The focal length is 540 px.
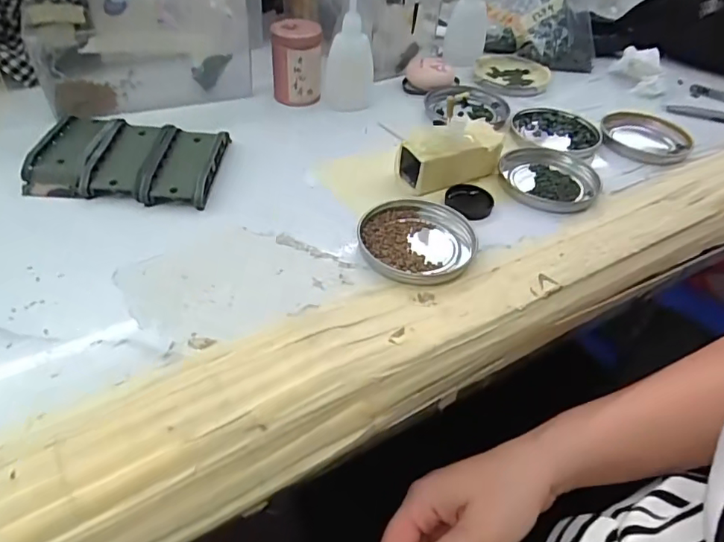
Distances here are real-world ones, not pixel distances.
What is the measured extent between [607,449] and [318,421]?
0.630 ft

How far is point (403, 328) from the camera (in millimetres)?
308

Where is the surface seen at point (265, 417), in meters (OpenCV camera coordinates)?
(-0.046, 0.071, 0.258)

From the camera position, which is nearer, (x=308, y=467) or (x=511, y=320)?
(x=308, y=467)

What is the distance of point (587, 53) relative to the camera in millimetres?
608

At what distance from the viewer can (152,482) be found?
0.775 ft

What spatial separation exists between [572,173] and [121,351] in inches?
14.10

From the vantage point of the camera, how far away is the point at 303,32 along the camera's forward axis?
1.528 ft

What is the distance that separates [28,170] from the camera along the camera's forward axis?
0.381 metres

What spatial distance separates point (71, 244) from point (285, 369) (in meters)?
0.177

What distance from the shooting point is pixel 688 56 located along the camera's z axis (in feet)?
2.198

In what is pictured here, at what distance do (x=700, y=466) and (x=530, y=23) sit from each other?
484 mm

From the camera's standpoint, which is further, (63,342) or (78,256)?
(78,256)

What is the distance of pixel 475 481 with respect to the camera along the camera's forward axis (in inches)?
12.92

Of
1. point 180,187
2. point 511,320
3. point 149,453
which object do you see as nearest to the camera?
point 149,453

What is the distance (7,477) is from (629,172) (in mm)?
472

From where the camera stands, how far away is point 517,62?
2.007 feet

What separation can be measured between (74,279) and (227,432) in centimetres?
15.0

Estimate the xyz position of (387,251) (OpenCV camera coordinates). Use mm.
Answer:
(17, -13, 355)

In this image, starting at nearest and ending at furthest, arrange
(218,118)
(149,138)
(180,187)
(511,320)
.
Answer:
(511,320) → (180,187) → (149,138) → (218,118)

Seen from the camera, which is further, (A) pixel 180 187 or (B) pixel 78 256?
(A) pixel 180 187

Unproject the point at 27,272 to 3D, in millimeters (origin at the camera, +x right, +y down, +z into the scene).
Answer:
(-204, 1, 327)

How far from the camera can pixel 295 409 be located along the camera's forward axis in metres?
0.263
